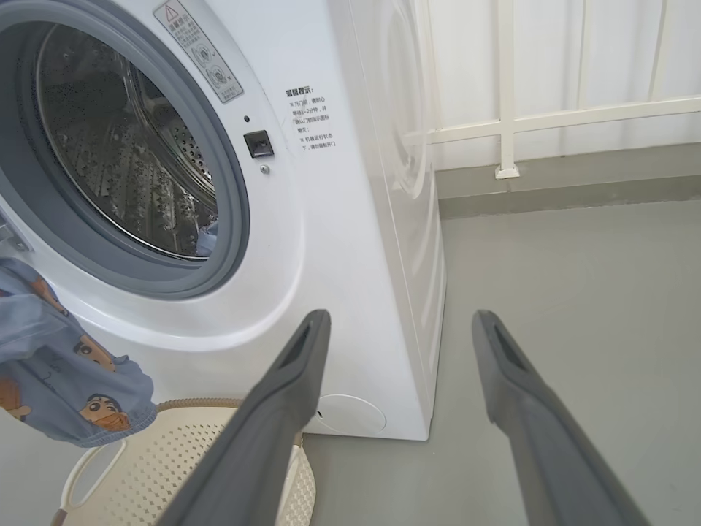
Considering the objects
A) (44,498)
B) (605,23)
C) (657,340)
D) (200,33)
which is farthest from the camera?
(605,23)

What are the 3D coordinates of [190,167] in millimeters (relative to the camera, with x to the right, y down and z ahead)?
(-295, -178, 694)

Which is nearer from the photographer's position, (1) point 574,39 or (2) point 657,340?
(2) point 657,340

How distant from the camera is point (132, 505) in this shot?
0.511m

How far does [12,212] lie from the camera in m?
0.472

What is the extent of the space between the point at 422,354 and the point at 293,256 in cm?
22.3

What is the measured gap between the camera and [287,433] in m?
0.070

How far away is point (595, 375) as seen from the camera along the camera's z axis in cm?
52.2

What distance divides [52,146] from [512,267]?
2.731 feet

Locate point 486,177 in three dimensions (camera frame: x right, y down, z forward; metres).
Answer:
(0.415, -0.263, 1.052)

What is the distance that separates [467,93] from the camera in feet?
3.095

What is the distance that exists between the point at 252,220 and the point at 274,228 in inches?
0.99

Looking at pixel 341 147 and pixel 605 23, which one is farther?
pixel 605 23

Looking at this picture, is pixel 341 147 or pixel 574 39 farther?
pixel 574 39

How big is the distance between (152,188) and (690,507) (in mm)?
883

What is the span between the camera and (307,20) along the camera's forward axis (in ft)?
0.793

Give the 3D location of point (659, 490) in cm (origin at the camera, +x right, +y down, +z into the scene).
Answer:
(36.9, 27.5, 38.0)

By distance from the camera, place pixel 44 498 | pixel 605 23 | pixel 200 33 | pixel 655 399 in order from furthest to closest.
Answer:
pixel 605 23 → pixel 44 498 → pixel 655 399 → pixel 200 33

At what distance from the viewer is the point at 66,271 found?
0.511 m

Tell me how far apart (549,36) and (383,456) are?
3.291ft

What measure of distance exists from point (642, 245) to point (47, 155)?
1069mm

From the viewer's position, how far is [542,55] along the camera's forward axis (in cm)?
84.9

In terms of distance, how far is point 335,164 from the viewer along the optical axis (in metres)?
0.297
